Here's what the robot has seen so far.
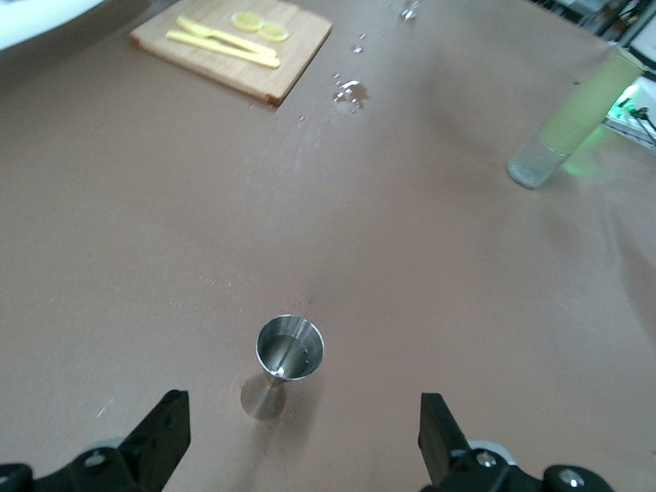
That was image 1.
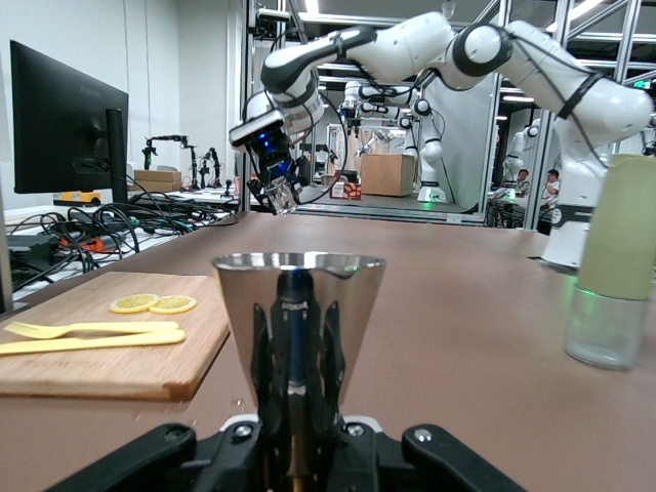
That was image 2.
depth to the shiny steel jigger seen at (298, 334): 9.1 cm
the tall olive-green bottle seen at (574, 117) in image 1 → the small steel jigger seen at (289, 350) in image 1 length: 57.4 cm
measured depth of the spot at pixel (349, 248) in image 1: 49.1 cm
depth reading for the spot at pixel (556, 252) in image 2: 91.8 cm
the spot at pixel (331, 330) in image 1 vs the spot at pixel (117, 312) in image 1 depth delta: 5.8 cm
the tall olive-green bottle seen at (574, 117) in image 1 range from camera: 59.6 cm
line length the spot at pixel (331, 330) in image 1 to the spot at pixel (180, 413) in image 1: 28.1 cm
